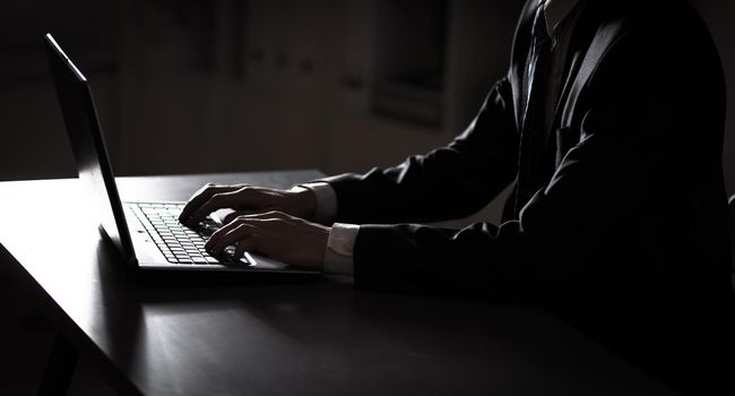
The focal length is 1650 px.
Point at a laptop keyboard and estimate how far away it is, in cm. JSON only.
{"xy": [179, 234], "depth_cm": 227.4}
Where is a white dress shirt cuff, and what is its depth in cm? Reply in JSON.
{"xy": [340, 249], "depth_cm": 216.4}
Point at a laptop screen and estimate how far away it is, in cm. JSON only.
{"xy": [89, 145], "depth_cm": 213.0}
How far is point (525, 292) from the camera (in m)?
2.120
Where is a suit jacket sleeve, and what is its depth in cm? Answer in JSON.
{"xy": [551, 208], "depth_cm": 211.9}
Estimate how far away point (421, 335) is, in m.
1.980
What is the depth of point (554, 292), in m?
2.160
